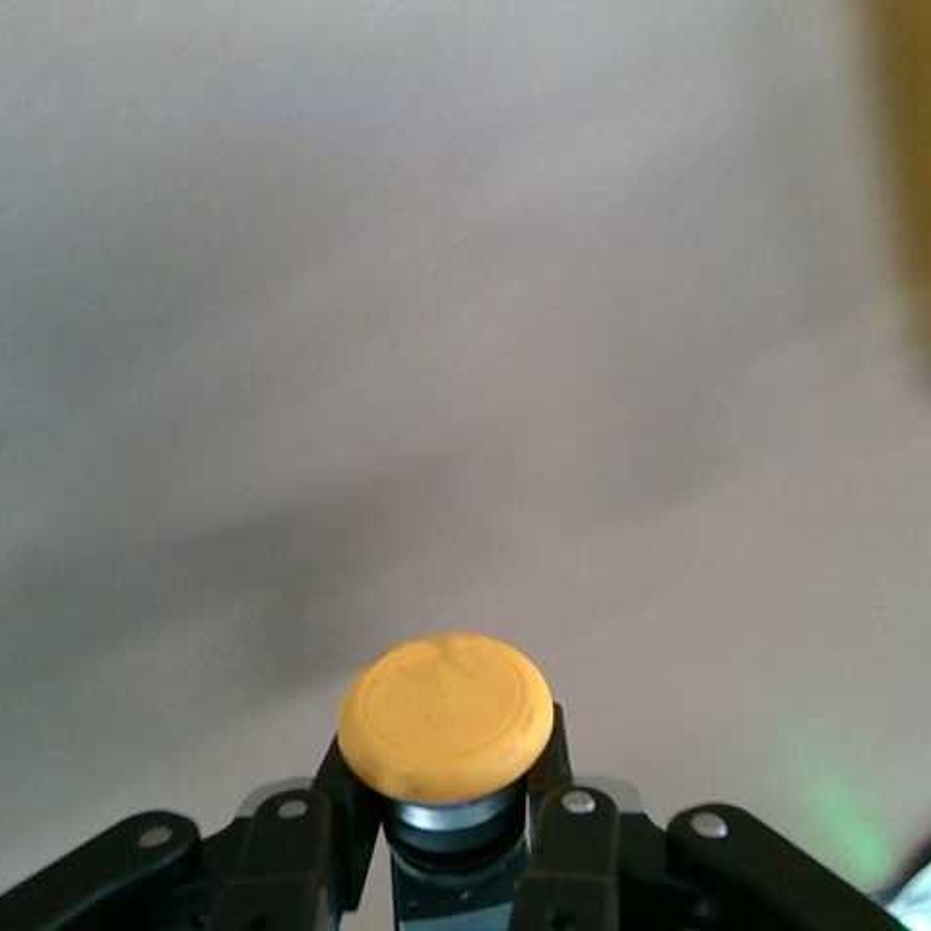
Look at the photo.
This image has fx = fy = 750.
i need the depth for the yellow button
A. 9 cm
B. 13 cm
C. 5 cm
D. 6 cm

B. 13 cm

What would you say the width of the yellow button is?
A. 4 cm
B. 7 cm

A. 4 cm

